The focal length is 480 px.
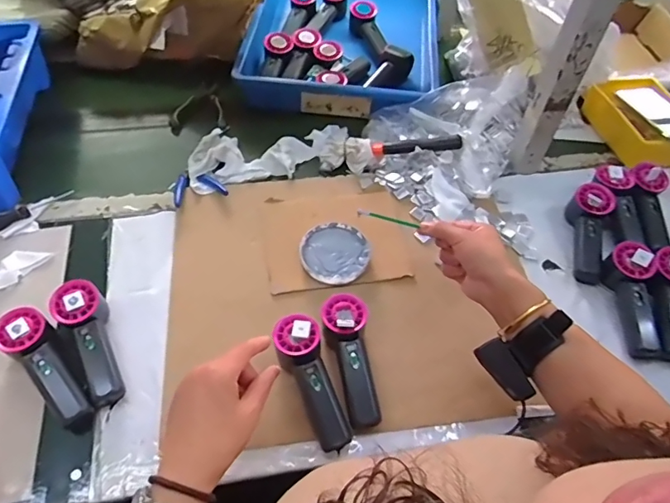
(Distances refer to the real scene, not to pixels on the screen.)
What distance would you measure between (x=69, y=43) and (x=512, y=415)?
3.346ft

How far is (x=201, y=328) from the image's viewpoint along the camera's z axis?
64.4 cm

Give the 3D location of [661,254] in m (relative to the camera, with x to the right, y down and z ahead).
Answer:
(0.454, 0.004, 0.674)

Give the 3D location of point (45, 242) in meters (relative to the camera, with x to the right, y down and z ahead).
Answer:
(-0.421, -0.013, 0.707)

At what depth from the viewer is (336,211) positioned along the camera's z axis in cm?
75.8

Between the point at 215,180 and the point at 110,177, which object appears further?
the point at 110,177

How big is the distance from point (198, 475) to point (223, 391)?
0.225 ft

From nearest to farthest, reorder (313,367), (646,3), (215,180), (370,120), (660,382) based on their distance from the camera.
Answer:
(313,367) → (660,382) → (215,180) → (370,120) → (646,3)

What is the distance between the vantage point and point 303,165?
0.861m

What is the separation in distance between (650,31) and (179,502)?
1315 mm

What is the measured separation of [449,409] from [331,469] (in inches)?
11.24

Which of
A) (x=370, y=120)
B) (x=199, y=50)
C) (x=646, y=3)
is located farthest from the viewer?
(x=646, y=3)

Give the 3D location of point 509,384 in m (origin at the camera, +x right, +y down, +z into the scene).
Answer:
(0.191, 0.145, 0.530)

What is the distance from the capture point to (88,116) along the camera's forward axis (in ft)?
3.296

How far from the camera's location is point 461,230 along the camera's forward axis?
59.5cm

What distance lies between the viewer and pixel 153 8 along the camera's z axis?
0.894 meters

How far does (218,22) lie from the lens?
932 millimetres

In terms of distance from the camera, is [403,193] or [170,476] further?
[403,193]

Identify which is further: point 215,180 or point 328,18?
point 328,18

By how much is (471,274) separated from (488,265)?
0.024 meters

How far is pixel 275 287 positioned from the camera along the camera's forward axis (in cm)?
68.3

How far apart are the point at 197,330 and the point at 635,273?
600mm

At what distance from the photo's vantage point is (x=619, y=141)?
90.3 cm
